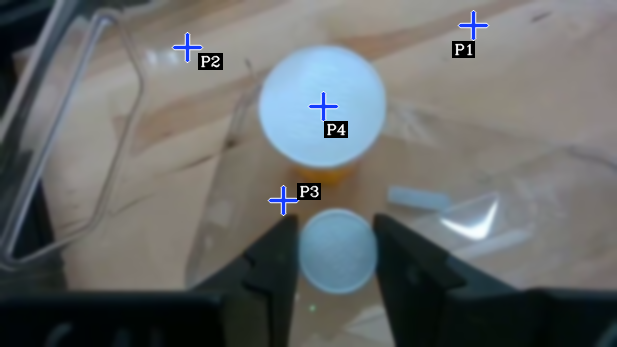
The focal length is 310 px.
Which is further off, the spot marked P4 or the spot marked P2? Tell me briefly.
Probably the spot marked P2.
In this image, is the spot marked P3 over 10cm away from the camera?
Yes.
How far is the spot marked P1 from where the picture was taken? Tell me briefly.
Looks like 18.3cm.
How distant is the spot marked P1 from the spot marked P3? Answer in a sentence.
The distance is about 15.2cm.
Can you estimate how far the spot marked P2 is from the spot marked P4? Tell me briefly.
About 12.6cm, straight-line.
